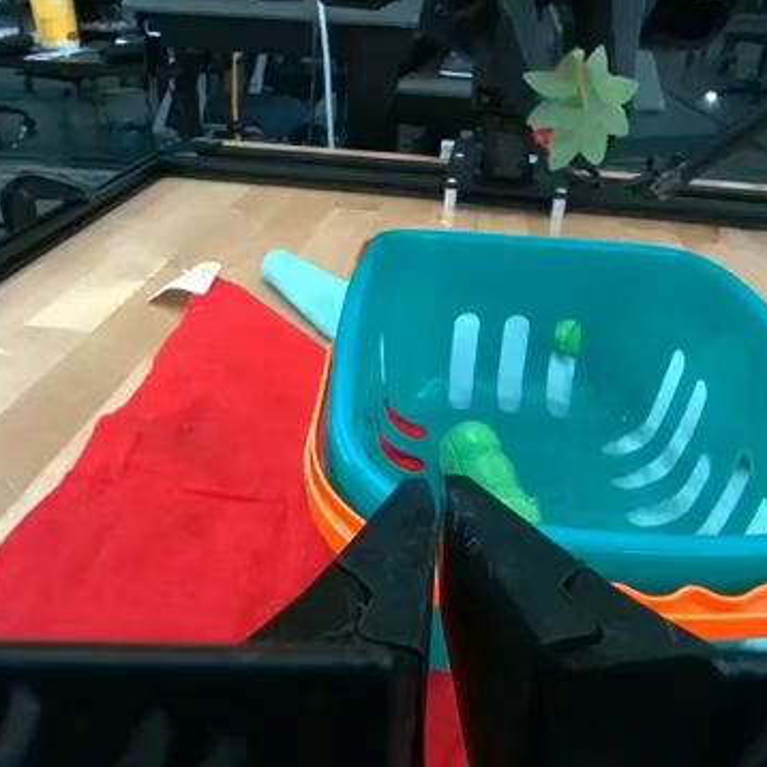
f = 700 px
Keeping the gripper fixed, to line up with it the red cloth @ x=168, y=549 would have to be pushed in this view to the right.
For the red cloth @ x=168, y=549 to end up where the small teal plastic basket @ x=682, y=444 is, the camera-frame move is 9 inches to the right, 2 inches up and 1 inch forward.
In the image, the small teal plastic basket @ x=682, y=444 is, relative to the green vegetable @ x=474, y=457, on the right.
